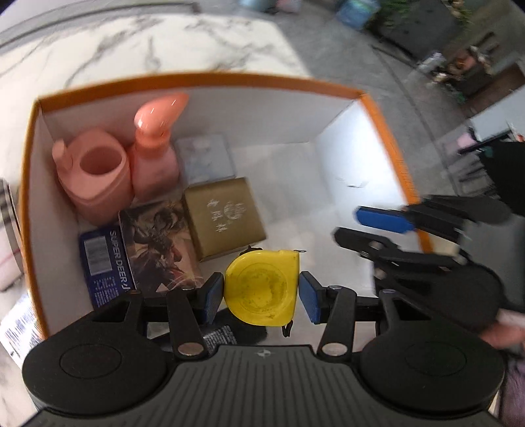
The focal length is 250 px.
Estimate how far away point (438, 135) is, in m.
1.623
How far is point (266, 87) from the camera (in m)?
0.171
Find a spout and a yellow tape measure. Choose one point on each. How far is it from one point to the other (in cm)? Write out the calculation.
Spout: at (154, 145), depth ≈ 14.2 cm
Yellow tape measure: at (262, 288), depth ≈ 14.0 cm
Offset in the image plane ≈ 11.2 cm
Depth offset = 14.2 - 14.0 = 0.2 cm
Total distance = √(offset in the image plane² + depth offset²) = √(11.2² + 0.2²) = 11.2 cm
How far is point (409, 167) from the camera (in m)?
1.172
